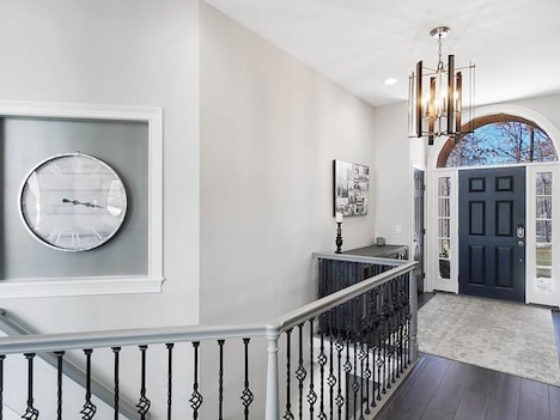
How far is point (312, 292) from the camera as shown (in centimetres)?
387

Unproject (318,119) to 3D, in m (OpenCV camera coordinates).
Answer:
(0.47, -1.09, 3.97)

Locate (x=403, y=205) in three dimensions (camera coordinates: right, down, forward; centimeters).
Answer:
(186, -8, 490)

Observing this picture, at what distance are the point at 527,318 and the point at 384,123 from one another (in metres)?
3.27

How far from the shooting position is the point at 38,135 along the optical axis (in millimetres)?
2566

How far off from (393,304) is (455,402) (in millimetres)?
819

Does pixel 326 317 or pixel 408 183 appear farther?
pixel 408 183

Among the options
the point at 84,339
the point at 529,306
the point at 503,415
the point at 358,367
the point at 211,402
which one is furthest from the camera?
the point at 529,306

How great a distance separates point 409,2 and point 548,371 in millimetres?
3276

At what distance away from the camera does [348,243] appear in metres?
4.53

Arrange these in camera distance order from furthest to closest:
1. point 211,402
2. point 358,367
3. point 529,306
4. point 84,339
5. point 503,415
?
point 529,306 → point 358,367 → point 211,402 → point 503,415 → point 84,339

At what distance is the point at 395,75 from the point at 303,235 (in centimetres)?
219

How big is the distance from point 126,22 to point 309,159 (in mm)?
2111

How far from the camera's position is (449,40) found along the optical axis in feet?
9.84

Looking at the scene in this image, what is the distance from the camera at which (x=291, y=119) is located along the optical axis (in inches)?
140

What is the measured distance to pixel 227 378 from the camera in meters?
2.81

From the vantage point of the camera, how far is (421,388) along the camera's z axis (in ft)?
8.63

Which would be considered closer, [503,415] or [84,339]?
[84,339]

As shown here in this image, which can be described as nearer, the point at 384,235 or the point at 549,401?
the point at 549,401

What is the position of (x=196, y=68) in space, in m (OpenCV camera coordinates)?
(-0.63, -1.09, 2.61)

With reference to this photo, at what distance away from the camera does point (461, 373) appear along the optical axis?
280cm

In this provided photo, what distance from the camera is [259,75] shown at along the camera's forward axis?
3152 millimetres

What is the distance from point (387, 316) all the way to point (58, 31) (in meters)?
3.32
